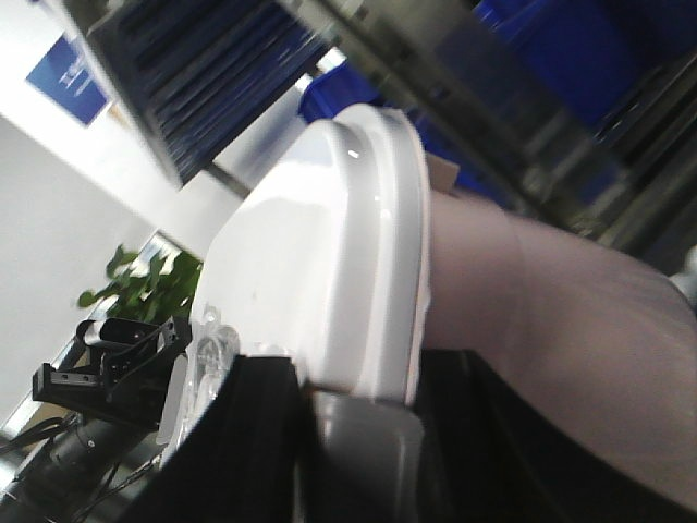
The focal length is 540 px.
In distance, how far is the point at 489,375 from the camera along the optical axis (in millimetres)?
96

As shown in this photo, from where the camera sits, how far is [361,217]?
0.363 ft

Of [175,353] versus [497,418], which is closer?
[497,418]

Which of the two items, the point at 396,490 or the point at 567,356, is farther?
the point at 567,356

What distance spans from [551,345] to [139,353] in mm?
308

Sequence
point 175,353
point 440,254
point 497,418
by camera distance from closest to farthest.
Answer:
point 497,418 < point 440,254 < point 175,353

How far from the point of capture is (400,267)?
0.351 feet

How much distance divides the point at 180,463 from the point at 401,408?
3.9 centimetres

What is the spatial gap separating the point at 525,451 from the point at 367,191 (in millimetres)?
59

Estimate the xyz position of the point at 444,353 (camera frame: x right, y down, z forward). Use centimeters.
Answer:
(1.9, 2.1, 10.4)

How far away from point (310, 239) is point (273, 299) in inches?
0.95

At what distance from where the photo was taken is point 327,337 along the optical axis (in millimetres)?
102

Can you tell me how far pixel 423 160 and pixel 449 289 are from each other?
0.03 m

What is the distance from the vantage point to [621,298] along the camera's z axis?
15.1cm

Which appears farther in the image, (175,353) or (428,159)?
(175,353)

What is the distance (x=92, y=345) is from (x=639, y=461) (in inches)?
13.79

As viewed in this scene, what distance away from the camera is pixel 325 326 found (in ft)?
0.34

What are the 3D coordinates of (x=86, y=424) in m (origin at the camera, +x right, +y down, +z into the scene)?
(-0.195, 0.137, 0.408)

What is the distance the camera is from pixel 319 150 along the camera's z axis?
0.444 feet

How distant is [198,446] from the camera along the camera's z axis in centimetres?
8.1

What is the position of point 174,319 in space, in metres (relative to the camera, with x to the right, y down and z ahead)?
(-0.113, 0.051, 0.355)

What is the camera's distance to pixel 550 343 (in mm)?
132

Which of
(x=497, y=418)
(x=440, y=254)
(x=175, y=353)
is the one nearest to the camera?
(x=497, y=418)
